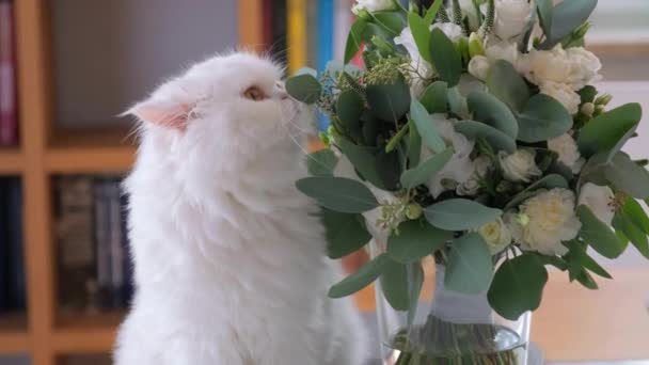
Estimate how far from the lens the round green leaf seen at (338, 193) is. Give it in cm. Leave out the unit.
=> 91.3
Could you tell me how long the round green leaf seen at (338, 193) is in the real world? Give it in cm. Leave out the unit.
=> 6.6
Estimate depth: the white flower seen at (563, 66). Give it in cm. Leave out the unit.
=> 86.8
